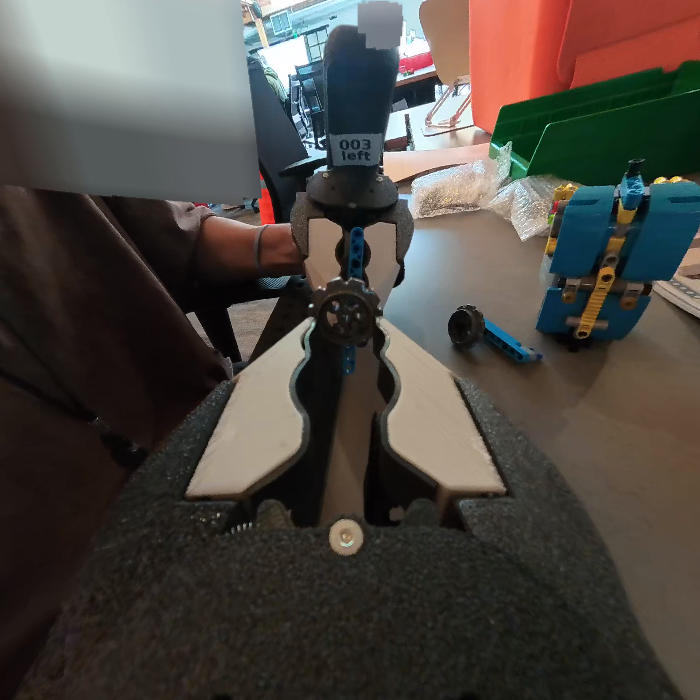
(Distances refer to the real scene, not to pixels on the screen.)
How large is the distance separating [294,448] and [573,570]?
2.28 inches

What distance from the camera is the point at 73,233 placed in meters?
0.249

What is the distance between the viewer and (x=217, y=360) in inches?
14.91

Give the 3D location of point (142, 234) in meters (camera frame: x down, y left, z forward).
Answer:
(-0.133, 0.240, 0.339)

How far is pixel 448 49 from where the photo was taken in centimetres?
94.8

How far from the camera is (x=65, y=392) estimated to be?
22.7cm

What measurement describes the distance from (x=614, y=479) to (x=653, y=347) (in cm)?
12.8

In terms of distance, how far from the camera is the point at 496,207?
1.419 ft

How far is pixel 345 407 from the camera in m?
0.254

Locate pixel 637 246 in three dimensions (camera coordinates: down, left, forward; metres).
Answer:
(-0.064, -0.177, 0.181)

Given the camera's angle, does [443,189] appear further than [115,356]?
Yes

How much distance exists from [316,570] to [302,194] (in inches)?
9.60

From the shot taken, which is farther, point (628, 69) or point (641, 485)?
point (628, 69)

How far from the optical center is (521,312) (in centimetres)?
29.2

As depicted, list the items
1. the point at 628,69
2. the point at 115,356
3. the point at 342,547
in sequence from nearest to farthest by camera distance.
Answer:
the point at 342,547 → the point at 115,356 → the point at 628,69

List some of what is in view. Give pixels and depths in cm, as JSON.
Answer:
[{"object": "blue studless beam", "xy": [356, 250], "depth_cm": 17.5}, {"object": "blue built model", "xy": [606, 272], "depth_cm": 19.0}, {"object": "dark grey toothed wheel", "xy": [346, 316], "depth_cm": 15.4}]

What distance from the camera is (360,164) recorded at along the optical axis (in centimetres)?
24.2

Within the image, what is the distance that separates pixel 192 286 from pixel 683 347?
0.521 m
